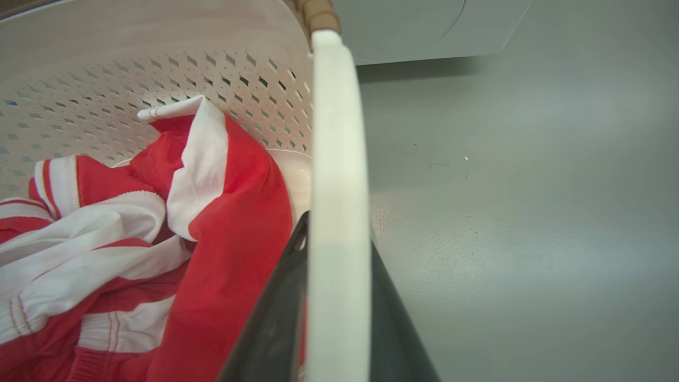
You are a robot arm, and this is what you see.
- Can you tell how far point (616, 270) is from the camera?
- 17.9 cm or so.
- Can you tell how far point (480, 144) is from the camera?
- 21.8 cm or so.
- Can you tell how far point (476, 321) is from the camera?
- 18.9 cm or so.
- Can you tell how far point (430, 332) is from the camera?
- 19.3 cm or so.
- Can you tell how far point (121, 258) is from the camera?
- 12.4 cm or so.
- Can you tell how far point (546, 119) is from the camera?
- 21.3 cm or so.
